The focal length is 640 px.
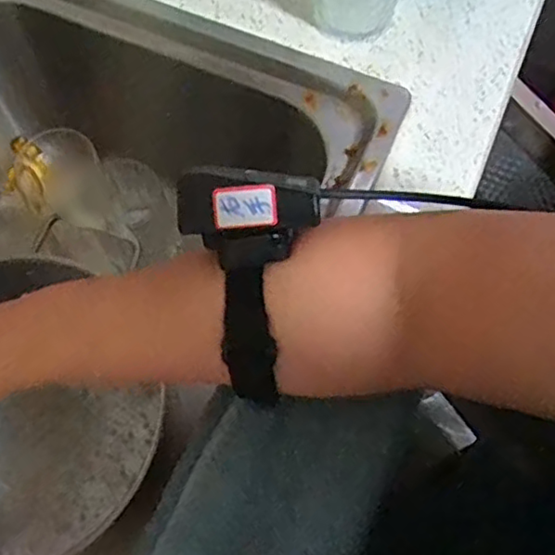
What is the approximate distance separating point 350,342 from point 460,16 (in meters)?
0.298

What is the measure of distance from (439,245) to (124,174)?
0.334 metres

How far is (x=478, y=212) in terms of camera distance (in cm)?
31.2

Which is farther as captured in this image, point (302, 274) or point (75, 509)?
point (75, 509)

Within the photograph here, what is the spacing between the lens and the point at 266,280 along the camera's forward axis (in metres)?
0.316

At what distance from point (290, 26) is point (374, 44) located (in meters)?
0.064

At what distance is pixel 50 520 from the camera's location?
0.510 m

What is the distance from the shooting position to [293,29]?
18.34 inches

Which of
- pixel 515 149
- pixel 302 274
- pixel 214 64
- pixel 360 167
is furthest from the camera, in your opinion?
pixel 515 149

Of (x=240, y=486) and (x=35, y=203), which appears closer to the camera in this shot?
(x=240, y=486)

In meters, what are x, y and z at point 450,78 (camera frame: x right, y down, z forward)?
(0.124, -0.143, 0.452)

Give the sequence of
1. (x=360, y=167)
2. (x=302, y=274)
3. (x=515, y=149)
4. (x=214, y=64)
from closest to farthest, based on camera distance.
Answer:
(x=302, y=274) → (x=360, y=167) → (x=214, y=64) → (x=515, y=149)

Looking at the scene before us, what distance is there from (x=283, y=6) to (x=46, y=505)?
1.417ft

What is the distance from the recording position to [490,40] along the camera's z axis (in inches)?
18.36

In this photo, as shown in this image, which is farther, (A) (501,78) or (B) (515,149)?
(B) (515,149)

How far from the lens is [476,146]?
0.430 m

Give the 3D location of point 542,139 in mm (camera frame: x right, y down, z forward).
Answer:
(205, -107, 491)

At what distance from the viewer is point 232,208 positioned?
303 mm

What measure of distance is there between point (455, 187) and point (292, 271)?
0.154m

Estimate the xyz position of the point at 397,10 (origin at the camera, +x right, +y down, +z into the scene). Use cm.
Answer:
(9.0, -19.9, 46.7)

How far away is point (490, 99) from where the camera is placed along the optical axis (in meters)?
0.443

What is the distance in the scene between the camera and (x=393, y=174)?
0.424 metres

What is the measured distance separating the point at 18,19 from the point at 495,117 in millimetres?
362
